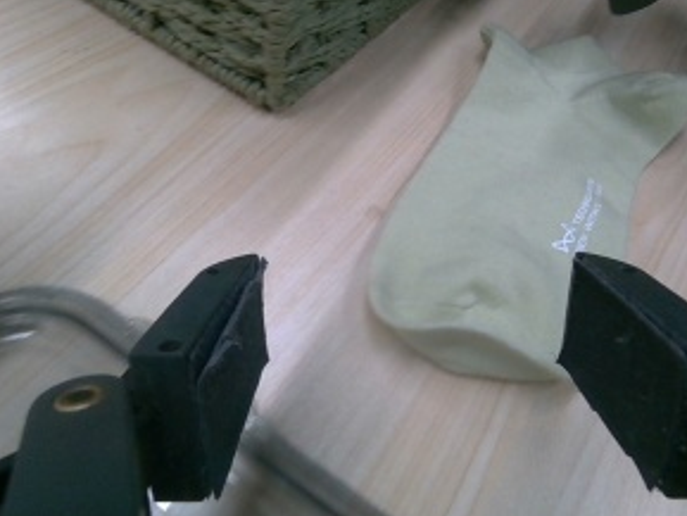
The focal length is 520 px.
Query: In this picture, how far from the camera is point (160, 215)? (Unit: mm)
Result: 160 mm
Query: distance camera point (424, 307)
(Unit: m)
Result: 0.154 m
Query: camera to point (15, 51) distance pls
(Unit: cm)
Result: 18.7 cm
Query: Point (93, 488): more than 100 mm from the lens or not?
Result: No
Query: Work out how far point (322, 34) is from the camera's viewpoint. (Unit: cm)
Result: 18.2 cm
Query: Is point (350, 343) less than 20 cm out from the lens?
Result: Yes
